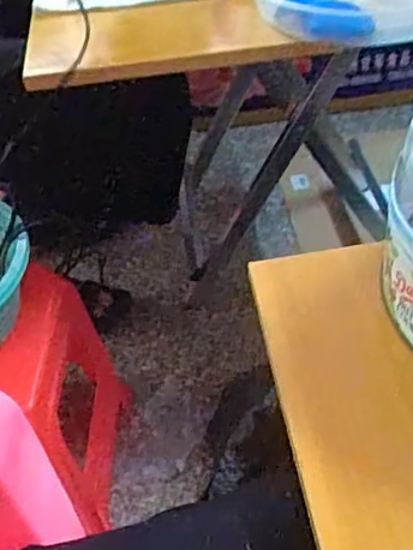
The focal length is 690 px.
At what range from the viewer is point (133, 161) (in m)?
0.941

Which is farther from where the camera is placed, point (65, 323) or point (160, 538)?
point (65, 323)

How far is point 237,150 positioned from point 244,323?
52.9 centimetres

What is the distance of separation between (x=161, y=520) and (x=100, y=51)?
0.517 meters

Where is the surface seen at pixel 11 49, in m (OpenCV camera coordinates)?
(-0.232, -0.267, 0.838)

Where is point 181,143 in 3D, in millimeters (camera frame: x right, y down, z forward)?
(-32, -172, 912)

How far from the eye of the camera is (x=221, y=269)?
3.645 ft

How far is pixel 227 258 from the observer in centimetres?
111.1

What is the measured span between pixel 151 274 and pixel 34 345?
35.4 cm

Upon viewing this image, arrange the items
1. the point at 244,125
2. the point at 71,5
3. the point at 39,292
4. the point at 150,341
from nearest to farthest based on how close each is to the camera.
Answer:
the point at 71,5 → the point at 39,292 → the point at 150,341 → the point at 244,125

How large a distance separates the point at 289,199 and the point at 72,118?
535 millimetres

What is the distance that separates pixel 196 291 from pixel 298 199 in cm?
31.6

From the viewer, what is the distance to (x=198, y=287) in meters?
1.113

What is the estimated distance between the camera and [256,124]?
60.08 inches

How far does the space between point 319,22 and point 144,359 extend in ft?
1.950

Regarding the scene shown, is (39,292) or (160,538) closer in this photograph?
(160,538)

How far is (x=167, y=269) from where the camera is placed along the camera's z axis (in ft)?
3.812

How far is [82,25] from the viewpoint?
0.690m

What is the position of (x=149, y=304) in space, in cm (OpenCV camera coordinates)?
(-9.4, 4.9, 114.1)

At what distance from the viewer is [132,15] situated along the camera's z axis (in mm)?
725

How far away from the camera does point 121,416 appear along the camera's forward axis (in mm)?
994

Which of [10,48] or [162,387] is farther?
[162,387]

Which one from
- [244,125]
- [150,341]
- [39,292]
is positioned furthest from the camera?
[244,125]
